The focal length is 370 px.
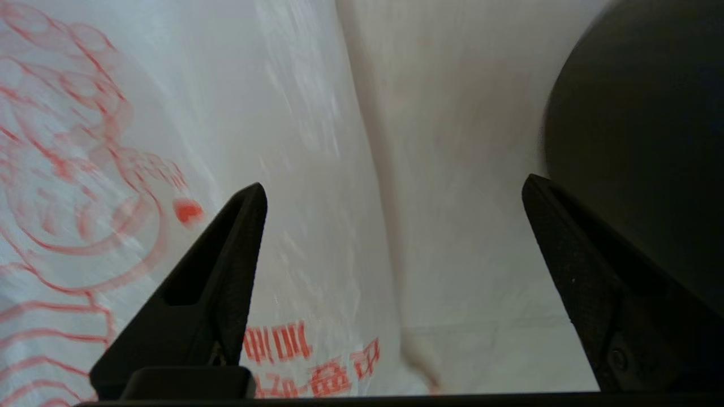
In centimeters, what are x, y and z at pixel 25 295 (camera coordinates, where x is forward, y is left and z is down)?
(22.5, 19.9, 5.2)

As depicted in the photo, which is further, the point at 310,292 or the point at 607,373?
the point at 310,292

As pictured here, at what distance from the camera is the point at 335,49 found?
225 mm

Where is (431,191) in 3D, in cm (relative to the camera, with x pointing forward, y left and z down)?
(27.2, -5.3, -1.3)

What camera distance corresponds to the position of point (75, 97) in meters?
0.225

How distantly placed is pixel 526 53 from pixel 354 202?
0.467ft

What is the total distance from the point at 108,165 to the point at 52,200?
0.124 feet

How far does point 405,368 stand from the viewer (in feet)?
1.111

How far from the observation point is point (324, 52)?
0.221m

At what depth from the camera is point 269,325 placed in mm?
236

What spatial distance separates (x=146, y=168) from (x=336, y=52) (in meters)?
0.140

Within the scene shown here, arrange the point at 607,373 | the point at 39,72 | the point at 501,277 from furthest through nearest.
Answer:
the point at 501,277, the point at 39,72, the point at 607,373

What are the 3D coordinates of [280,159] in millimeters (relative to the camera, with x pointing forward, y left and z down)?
(248, 52, -33)

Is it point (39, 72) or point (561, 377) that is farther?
point (561, 377)

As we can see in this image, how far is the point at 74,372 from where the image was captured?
23.4 centimetres

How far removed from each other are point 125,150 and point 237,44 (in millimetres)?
97

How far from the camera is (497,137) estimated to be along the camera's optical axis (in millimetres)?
257

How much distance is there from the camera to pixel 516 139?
0.257 m

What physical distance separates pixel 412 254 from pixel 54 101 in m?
0.252

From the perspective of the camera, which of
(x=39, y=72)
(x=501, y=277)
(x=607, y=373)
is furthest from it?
(x=501, y=277)

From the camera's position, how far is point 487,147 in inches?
10.23

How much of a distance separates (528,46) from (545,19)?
1.7 cm
